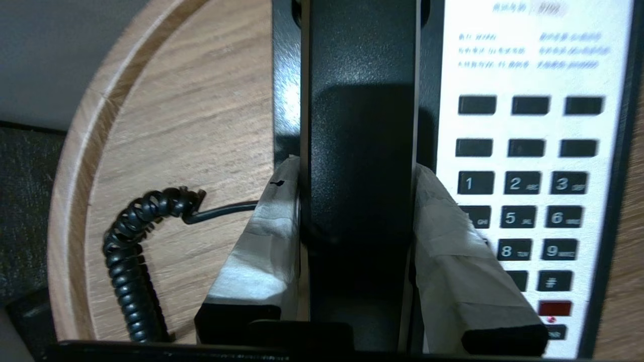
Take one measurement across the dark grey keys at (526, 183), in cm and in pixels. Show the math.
True size ≈ 1.5 cm
Edges: (505, 183), (540, 183)
Apparent size = 540 − 505 = 35 px
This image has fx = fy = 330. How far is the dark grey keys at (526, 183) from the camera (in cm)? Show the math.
Distance = focal length × true size / apparent size = 330 × 1.5 / 35 = 14.1 cm
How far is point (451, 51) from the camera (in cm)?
12.7
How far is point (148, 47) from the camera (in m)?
0.176
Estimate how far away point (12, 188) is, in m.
0.467
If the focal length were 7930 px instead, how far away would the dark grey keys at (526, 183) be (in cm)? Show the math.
Distance = focal length × true size / apparent size = 7930 × 1.5 / 35 = 339.9 cm
